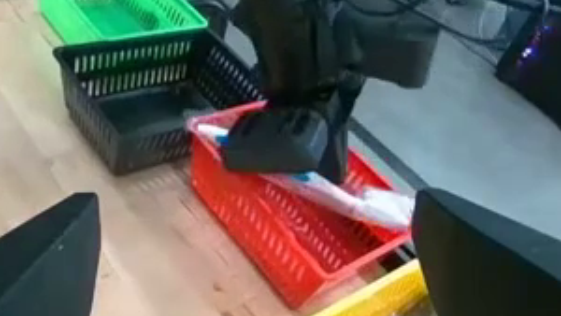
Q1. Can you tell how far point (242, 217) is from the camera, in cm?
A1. 41.6 centimeters

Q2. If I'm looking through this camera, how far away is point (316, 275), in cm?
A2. 37.7 centimeters

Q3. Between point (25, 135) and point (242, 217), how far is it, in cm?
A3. 18.0 centimeters

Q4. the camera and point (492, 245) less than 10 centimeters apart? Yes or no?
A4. yes

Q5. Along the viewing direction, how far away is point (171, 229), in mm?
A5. 427 millimeters

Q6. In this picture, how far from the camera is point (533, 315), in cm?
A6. 8.0 centimeters

